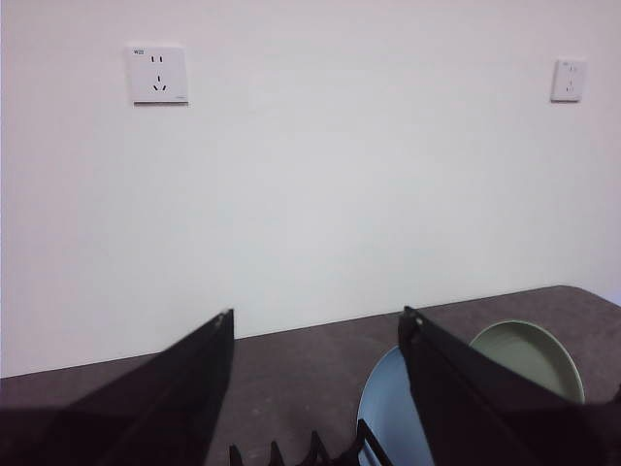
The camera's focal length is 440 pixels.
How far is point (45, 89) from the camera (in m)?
0.676
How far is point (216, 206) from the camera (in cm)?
81.2
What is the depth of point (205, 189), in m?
0.797
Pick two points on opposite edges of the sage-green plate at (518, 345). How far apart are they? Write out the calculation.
Actual size ≈ 13.1 cm
Edges: (487, 328), (579, 376)
Size in pixels = √((579 - 487)² + (376 - 328)²) = 104 px
